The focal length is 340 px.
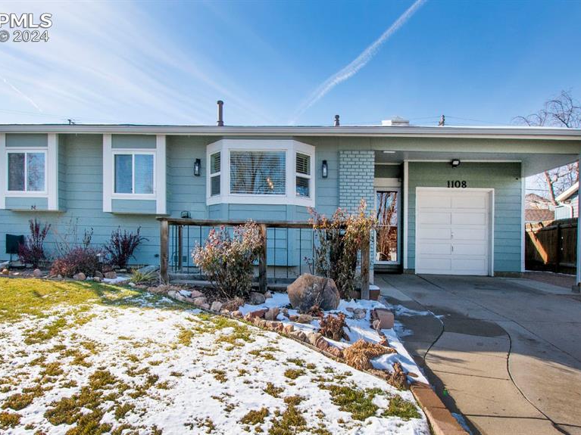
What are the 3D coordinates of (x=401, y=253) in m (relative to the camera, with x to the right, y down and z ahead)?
(3.10, 1.01, 9.59)

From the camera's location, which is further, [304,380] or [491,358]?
[491,358]

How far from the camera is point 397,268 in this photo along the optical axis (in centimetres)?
971

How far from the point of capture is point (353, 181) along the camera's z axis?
25.0 feet

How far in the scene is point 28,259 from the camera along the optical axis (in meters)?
6.90

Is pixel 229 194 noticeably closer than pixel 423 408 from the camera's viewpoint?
No

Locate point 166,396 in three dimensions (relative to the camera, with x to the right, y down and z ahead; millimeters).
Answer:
(-784, 1132, 2160)

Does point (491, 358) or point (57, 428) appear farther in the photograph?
point (491, 358)

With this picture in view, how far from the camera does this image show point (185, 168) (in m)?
7.68

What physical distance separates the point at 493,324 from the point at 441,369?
1896 millimetres

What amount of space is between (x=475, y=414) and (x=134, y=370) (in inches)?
94.3

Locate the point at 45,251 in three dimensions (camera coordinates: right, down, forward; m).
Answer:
(-5.39, 0.75, 7.49)

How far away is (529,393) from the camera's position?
2650 mm

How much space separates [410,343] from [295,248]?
13.0 ft

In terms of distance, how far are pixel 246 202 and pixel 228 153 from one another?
112cm

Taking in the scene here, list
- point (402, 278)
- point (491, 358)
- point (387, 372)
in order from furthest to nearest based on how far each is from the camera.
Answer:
1. point (402, 278)
2. point (491, 358)
3. point (387, 372)

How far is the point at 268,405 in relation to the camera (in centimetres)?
212

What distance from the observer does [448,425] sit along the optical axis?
2055mm

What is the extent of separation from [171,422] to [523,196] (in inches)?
413

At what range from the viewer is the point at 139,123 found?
734 cm

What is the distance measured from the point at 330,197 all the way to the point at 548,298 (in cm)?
445

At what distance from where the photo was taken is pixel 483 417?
2308 mm

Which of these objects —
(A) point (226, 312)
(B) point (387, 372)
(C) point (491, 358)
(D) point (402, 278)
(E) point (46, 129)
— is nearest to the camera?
(B) point (387, 372)
